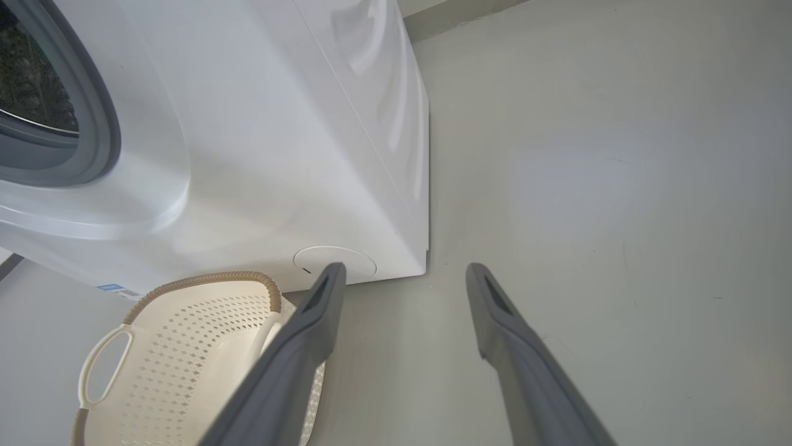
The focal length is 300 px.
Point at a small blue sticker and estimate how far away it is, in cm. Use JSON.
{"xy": [110, 287], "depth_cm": 50.2}
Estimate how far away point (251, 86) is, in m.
0.19
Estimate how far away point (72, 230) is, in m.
0.37
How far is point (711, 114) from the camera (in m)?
0.39
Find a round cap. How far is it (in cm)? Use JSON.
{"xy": [356, 263], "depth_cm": 38.7}
